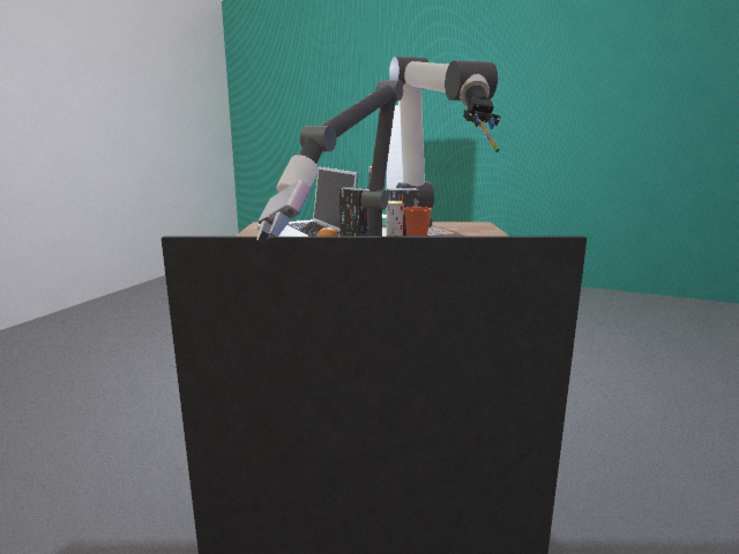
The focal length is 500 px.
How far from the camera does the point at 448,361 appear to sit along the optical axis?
1.209 m

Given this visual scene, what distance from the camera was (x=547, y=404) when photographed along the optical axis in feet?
4.075

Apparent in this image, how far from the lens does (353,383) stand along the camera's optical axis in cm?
122.5

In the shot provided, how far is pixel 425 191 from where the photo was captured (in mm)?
1815

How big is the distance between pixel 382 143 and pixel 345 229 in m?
0.294

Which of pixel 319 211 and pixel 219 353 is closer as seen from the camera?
pixel 219 353

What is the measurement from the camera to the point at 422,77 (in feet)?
5.393

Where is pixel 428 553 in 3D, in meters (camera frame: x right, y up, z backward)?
(0.164, -0.765, -1.370)

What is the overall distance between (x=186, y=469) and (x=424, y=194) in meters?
1.389

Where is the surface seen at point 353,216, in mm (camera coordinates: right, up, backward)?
(-46, 179, -1459)

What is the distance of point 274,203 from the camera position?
98.3 centimetres

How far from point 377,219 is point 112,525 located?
4.402 ft

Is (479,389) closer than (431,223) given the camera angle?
Yes

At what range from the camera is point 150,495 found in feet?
5.820

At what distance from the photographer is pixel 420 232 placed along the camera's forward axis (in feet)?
5.042

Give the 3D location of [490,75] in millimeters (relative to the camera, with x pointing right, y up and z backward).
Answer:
(344, 574, -1411)

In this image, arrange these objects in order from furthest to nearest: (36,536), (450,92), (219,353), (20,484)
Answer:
1. (20,484)
2. (36,536)
3. (450,92)
4. (219,353)

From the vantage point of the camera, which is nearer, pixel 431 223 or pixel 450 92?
pixel 450 92

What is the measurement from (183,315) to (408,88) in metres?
1.140

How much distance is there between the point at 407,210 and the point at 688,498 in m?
1.443

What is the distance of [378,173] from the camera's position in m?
1.329

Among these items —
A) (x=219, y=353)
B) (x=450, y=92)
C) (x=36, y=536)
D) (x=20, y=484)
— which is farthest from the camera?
(x=20, y=484)

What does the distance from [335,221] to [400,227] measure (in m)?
0.311
